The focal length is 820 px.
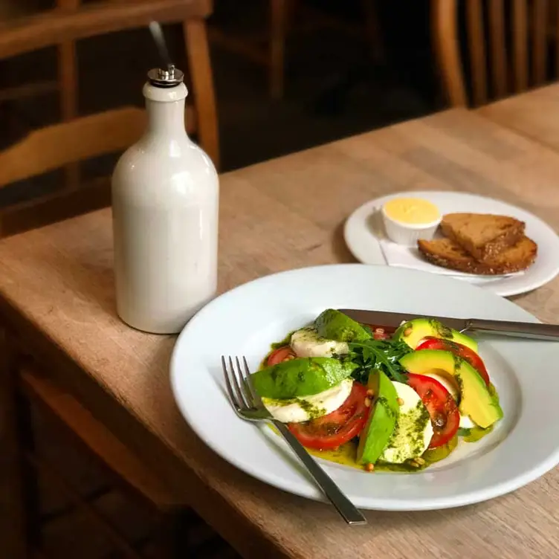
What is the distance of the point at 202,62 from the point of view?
4.48 feet

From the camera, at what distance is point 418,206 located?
1.09 m

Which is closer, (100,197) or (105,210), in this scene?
(105,210)

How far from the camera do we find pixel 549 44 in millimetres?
2711

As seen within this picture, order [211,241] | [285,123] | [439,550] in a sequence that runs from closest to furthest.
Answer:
1. [439,550]
2. [211,241]
3. [285,123]

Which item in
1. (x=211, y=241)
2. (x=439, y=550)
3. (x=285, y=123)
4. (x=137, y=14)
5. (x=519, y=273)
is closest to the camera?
(x=439, y=550)

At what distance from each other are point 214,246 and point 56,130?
1.66 feet

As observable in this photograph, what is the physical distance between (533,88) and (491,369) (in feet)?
3.36

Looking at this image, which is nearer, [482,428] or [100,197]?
[482,428]

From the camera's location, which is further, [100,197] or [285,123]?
[285,123]

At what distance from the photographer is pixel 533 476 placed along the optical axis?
0.68 m

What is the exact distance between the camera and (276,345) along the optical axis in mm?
863

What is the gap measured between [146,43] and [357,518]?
3.59m

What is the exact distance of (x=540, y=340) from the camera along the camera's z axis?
33.7 inches

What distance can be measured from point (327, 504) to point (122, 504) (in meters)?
1.07

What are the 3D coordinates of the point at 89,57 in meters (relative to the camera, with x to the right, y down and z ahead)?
(-0.87, -1.01, 3.73)

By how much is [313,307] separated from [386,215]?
217 millimetres

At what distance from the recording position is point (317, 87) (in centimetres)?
363

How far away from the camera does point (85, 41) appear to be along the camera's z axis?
3830mm

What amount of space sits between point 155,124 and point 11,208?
27.4 inches

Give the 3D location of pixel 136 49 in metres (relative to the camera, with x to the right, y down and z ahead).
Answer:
(-0.67, -1.08, 3.83)

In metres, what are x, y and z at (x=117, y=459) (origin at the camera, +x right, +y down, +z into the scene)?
(-0.22, 0.25, 1.13)

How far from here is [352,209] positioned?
1.15 meters
